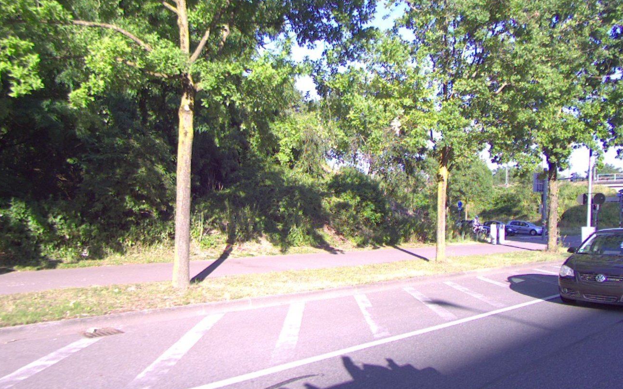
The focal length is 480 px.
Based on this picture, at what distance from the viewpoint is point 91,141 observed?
1441cm

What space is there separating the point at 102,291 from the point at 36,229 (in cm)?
545

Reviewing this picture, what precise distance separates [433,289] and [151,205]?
8763 mm

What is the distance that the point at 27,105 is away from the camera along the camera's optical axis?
13.5 m

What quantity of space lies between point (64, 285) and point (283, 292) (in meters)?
4.33

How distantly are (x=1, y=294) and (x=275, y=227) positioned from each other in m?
12.3

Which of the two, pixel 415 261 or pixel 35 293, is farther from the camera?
pixel 415 261

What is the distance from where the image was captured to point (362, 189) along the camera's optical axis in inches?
989

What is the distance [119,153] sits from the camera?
13961mm

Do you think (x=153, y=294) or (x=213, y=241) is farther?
(x=213, y=241)

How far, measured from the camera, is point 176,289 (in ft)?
28.4

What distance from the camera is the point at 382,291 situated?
10.3 meters

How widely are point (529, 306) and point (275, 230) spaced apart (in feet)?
38.6

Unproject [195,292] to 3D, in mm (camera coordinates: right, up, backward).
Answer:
(-2113, -1721, -8481)

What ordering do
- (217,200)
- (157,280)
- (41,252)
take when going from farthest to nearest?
(217,200) > (41,252) > (157,280)

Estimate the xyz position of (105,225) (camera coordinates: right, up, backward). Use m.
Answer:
(-6.29, -0.89, -13.97)

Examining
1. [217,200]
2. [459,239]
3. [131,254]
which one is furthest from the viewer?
[459,239]

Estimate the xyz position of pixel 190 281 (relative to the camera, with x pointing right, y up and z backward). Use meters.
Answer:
(-2.59, -1.80, -9.93)

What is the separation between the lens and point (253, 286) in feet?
32.3

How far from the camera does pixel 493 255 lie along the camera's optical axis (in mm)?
19815

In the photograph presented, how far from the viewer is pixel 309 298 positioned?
9.33m

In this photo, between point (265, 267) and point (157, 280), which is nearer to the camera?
point (157, 280)

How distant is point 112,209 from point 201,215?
526 cm
